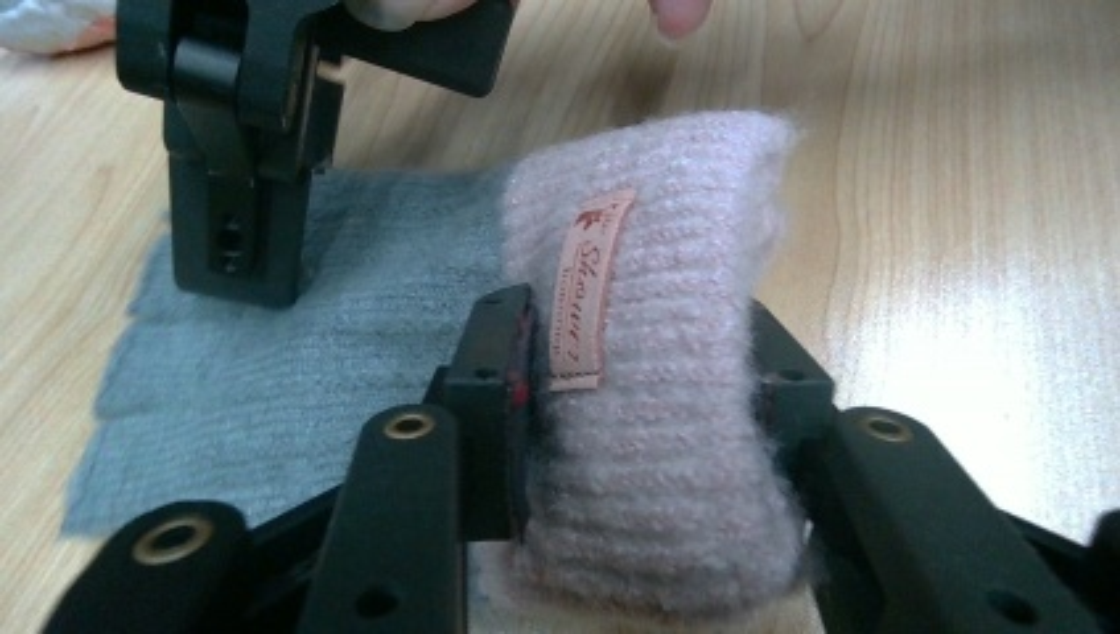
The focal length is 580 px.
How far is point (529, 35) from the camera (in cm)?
18.6
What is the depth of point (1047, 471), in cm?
10.0
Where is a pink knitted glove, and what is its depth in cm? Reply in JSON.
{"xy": [664, 534], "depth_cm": 7.5}
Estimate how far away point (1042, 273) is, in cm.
11.7
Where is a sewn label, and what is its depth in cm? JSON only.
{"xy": [585, 270], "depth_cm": 9.0}
